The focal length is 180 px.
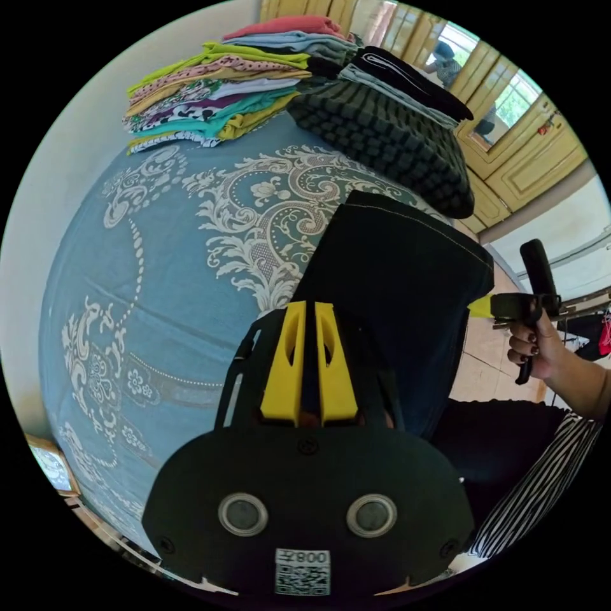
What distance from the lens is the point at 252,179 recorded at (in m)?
0.265

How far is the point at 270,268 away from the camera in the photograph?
245 mm

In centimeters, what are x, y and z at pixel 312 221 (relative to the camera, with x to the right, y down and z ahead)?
(0.3, -14.3, 26.2)

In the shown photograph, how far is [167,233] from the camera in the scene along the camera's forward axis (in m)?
0.237

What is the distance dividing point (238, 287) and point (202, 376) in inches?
5.40

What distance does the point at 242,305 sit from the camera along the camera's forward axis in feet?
0.770

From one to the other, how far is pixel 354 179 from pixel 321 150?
0.110 m

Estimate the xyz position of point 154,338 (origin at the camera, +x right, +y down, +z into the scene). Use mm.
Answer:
(-243, 42, 214)

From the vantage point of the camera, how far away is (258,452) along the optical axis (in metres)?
0.045

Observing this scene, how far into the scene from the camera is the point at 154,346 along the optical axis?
21.2 cm

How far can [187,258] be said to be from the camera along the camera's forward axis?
0.236m

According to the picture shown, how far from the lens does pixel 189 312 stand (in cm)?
22.6

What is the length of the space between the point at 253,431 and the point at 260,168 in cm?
39.1

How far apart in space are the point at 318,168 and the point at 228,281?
274mm

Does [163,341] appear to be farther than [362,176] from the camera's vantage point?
No

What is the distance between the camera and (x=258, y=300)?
23.8 cm

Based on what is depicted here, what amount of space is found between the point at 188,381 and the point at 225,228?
0.787ft

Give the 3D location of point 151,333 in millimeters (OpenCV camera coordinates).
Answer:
(-250, 35, 214)

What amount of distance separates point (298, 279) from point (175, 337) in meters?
0.203

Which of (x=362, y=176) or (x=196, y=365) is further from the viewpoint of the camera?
(x=362, y=176)
